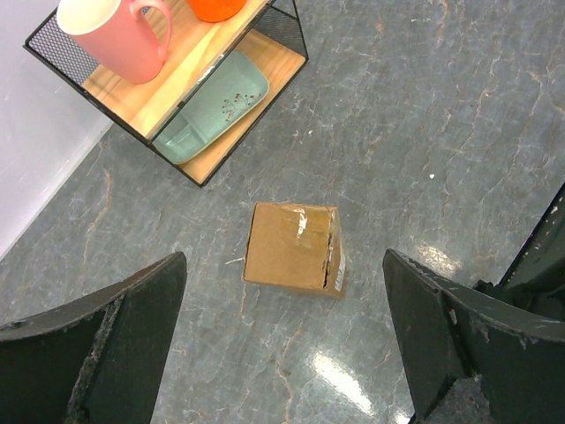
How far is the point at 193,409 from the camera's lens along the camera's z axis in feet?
1.635

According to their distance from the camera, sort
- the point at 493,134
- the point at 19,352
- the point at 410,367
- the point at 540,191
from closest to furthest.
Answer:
the point at 19,352, the point at 410,367, the point at 540,191, the point at 493,134

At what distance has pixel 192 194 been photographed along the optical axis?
59.3 centimetres

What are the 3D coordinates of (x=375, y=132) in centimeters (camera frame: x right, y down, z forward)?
(14.1, -12.9, 55.2)

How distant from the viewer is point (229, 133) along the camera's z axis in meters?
0.592

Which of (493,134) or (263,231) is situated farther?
(493,134)

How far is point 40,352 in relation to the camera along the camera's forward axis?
67 millimetres

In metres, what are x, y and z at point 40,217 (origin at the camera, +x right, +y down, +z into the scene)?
(-0.471, 0.009, 0.652)

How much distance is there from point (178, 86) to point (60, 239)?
392mm

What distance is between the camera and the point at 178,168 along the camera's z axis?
537mm

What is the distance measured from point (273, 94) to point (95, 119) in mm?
357

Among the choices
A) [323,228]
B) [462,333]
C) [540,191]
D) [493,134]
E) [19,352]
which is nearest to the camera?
[19,352]

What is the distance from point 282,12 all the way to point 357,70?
6.01 inches

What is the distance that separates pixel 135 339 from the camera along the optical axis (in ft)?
0.341

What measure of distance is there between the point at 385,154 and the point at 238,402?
0.426 meters

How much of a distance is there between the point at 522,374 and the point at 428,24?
0.657m

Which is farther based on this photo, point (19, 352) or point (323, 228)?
point (323, 228)

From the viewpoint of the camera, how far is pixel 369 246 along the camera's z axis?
506mm

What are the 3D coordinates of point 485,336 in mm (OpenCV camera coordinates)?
(44, 27, 76)

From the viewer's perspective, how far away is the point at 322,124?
1.888 ft

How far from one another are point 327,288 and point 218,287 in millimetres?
290

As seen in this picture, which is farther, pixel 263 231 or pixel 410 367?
pixel 263 231

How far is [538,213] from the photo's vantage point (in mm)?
469
